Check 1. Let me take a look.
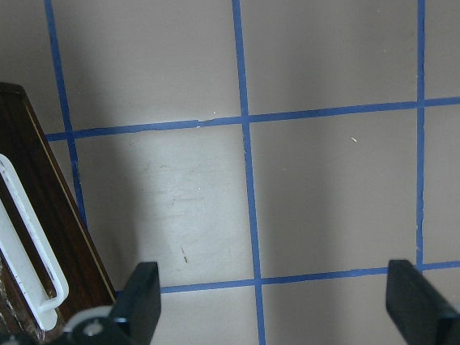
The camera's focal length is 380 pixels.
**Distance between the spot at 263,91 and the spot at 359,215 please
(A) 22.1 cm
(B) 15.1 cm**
A

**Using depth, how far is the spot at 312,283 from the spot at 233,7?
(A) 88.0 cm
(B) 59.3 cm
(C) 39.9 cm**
C

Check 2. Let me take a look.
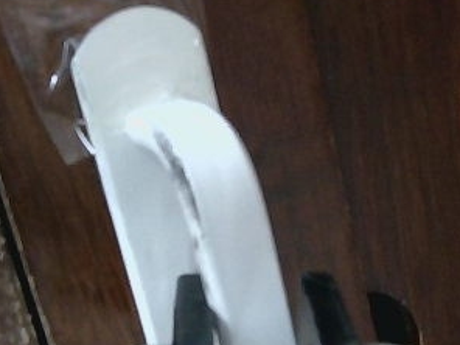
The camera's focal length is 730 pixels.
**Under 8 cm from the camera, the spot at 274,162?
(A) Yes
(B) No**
B

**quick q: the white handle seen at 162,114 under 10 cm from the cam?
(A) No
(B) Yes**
A

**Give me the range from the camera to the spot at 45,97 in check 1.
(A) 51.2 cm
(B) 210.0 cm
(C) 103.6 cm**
A

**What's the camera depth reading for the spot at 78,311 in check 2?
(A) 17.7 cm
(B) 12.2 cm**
A

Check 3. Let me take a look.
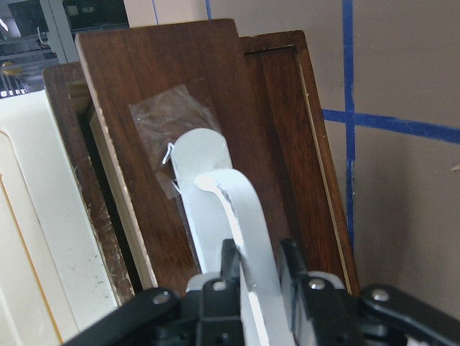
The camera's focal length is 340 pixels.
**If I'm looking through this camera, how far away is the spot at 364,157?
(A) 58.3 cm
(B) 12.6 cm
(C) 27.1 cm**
C

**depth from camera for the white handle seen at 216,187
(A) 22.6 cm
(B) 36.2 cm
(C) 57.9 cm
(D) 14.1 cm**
D

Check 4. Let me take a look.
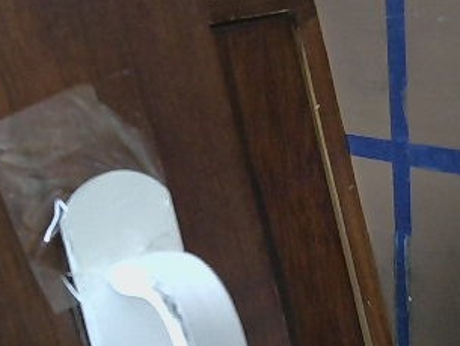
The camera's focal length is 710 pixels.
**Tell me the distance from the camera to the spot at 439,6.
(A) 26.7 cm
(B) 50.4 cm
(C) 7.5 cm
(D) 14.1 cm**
A

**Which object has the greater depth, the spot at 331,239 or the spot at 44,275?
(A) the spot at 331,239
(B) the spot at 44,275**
A

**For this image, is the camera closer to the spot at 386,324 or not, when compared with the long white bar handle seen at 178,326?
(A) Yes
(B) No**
B

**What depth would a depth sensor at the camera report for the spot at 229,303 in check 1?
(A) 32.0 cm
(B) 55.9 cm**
B

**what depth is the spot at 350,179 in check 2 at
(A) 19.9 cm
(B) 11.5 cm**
A

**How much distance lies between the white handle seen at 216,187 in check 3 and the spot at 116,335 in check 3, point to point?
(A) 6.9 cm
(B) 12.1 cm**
A

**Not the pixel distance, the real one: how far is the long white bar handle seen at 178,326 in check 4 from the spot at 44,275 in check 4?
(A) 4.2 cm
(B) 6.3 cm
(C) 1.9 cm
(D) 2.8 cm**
A

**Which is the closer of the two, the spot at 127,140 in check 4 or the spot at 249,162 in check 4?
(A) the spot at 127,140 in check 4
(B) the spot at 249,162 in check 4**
A

